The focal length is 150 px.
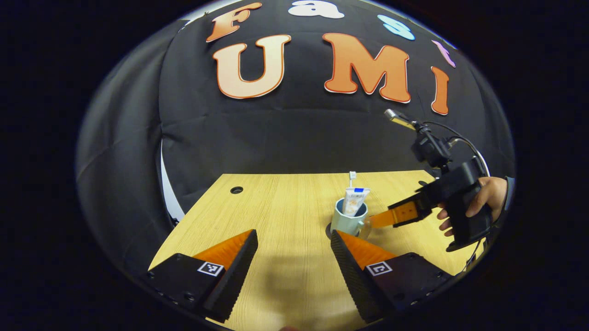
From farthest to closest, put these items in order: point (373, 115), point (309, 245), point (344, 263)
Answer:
1. point (373, 115)
2. point (309, 245)
3. point (344, 263)

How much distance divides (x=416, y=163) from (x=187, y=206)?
4.781ft

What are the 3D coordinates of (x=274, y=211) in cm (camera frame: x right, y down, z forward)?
(-6.5, 17.0, 47.6)

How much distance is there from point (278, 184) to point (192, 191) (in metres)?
0.582

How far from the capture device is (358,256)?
0.283ft

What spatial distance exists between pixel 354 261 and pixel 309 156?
558 mm

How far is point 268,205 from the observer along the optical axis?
1.666ft

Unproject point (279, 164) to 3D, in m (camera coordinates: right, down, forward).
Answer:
(-0.064, -0.017, 0.648)

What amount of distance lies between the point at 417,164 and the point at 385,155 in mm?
261

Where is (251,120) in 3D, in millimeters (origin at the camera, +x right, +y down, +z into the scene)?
(-166, -209, 531)

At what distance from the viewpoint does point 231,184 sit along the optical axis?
2.040ft

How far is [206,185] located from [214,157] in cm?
22.3

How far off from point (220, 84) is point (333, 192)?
671 millimetres

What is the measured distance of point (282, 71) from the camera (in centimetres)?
41.5

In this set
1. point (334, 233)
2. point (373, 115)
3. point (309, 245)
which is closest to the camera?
point (334, 233)

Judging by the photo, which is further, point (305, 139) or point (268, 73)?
point (305, 139)

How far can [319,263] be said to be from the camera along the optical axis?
0.937ft

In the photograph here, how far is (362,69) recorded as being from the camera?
1.247ft

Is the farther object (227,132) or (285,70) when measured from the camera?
(227,132)

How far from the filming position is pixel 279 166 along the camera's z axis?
657 mm

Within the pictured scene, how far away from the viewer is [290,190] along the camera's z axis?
590 mm

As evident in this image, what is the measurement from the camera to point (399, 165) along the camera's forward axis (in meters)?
0.621
